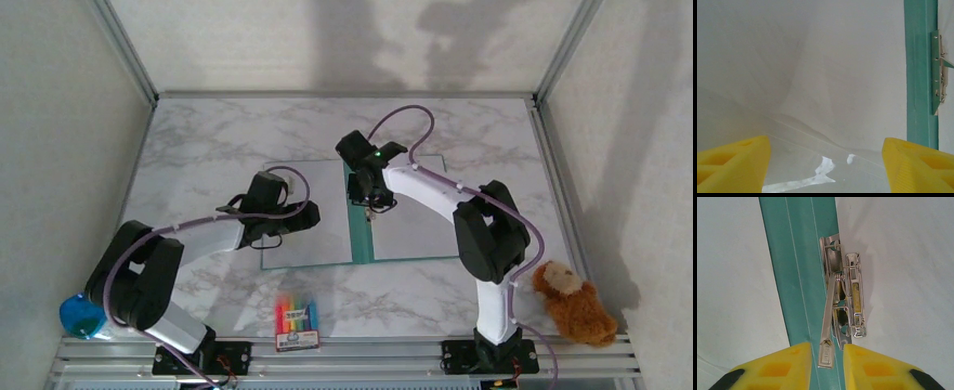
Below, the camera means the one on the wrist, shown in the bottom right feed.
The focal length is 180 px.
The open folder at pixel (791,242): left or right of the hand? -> left
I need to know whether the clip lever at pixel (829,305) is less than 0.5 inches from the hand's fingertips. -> no
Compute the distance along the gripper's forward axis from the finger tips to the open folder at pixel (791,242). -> ~7 centimeters
